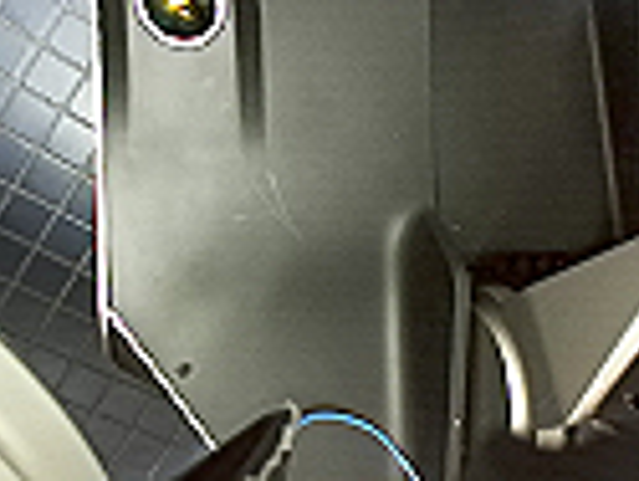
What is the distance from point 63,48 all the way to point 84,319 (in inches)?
12.82

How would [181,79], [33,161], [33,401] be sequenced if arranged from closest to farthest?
[33,401] → [181,79] → [33,161]

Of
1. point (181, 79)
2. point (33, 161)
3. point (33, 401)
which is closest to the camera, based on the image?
point (33, 401)

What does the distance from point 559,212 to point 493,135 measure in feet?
0.308

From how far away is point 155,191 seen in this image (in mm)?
301

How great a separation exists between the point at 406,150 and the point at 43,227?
45.8 centimetres

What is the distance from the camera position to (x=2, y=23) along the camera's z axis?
1.777ft

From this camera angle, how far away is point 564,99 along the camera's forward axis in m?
0.394

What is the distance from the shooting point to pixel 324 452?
33.1 centimetres

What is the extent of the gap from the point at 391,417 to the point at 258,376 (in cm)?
10.4

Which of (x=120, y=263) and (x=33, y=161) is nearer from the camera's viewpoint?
(x=120, y=263)

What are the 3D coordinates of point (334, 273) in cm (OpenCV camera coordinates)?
(1.2, 2.4, 33.2)

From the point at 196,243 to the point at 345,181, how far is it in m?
0.111

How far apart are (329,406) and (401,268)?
114 mm

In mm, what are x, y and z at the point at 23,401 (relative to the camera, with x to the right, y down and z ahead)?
(-122, 67, 195)

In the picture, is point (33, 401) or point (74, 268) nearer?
point (33, 401)

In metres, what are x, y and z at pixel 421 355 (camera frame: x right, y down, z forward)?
(0.073, 0.082, 0.319)

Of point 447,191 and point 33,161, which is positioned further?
point 33,161

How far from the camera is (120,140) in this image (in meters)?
0.295

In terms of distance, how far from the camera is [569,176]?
39.9cm

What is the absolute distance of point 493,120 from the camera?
15.21 inches

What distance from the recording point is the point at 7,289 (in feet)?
1.876

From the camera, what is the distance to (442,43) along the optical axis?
377 mm
